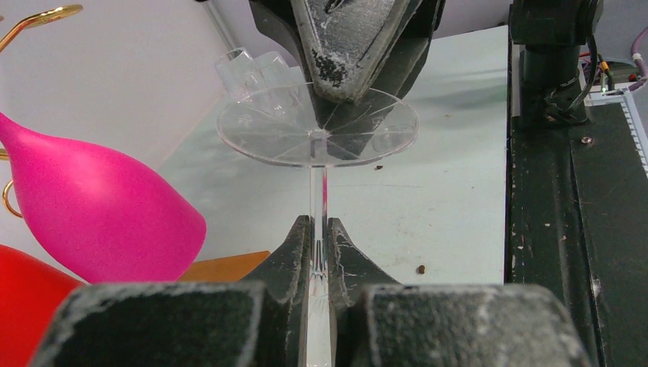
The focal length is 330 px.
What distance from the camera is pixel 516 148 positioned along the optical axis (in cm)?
41.3

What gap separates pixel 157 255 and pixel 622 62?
605mm

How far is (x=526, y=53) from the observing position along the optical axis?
435 mm

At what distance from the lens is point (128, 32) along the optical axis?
717 mm

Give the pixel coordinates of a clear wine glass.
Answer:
(318, 183)

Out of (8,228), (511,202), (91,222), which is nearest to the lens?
(91,222)

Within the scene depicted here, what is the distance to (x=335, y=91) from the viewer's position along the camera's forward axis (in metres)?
0.093

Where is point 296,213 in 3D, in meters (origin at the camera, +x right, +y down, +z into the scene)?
(-0.043, 0.043, 0.479)

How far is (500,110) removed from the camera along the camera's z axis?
0.477 metres

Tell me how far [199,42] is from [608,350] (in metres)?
0.986

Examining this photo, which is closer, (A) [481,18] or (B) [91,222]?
(B) [91,222]

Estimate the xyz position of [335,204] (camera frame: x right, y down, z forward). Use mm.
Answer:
(12, 28, 463)

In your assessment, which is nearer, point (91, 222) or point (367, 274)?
point (367, 274)

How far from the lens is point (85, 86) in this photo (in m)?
0.644

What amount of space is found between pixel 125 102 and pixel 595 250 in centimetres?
83.6

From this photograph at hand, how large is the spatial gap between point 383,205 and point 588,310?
0.229m

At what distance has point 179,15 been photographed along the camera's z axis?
82.8 centimetres

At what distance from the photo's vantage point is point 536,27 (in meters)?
0.387
